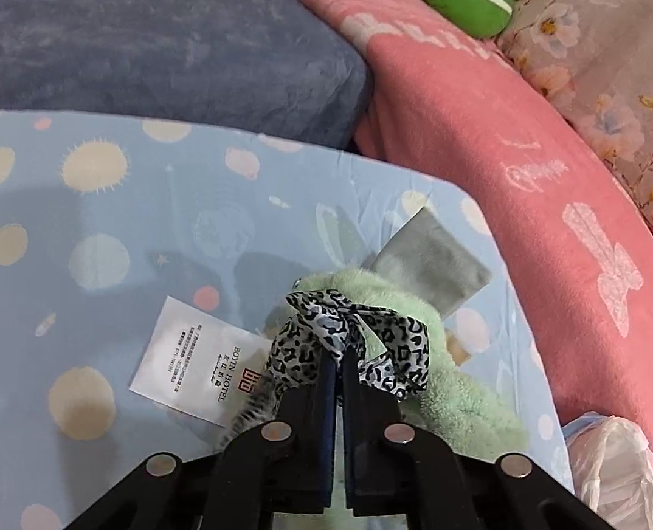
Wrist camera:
Depth check: is the pink blanket at (521, 158) in front of the light blue dotted sheet at (34, 244) from the camera's point of view? (yes/no)

No.

Depth check: is the black-and-white leopard-print scrunchie at (348, 338) in front of the blue-grey pillow at (138, 49) from the camera's point of view? (yes/no)

Yes.

Depth check: is the white plastic bag at (618, 474) in front of the white hotel paper packet at (199, 365) from the camera's point of view? (yes/no)

No.

Depth check: is point (438, 308) in front of point (135, 403) from the camera's point of view? (yes/no)

No.

Depth check: is point (622, 93) in front of point (272, 288) from the camera's point of view? (yes/no)

No.

Depth check: is point (576, 319) in front of point (235, 121) from the camera's point of view? (yes/no)

Yes.

What's the camera's distance to point (87, 265)?

23.2 cm.

